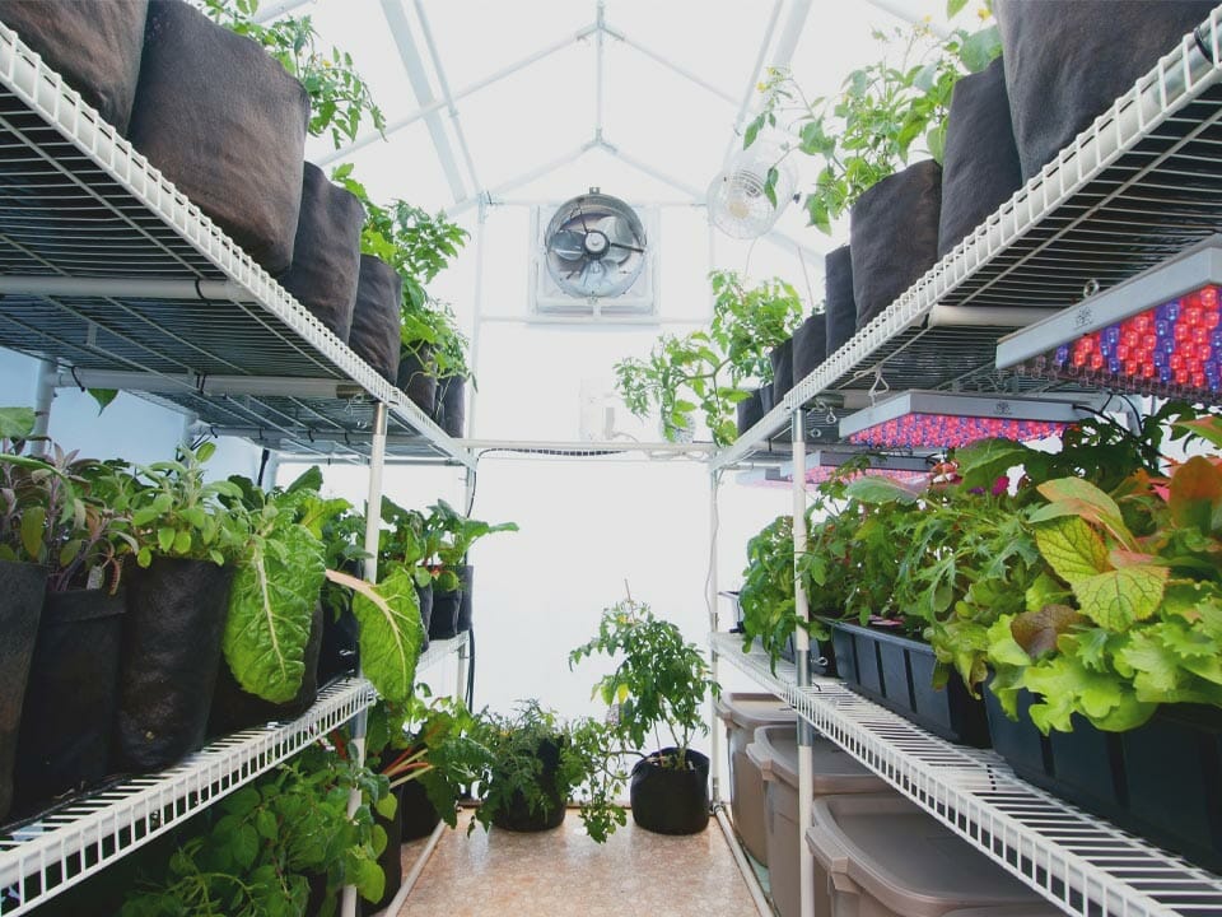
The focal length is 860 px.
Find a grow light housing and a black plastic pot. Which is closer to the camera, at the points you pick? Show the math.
Grow light housing: pixel (955, 420), depth ≈ 125.3 cm
Black plastic pot: pixel (70, 697), depth ≈ 77.7 cm
Depths: 77.7 < 125.3
Answer: black plastic pot
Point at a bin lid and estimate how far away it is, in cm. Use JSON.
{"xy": [822, 763], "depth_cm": 157.1}
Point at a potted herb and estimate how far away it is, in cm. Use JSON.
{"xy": [173, 601], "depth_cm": 86.8}
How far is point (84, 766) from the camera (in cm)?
80.0
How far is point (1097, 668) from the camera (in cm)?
71.0
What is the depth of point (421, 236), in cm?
202.5
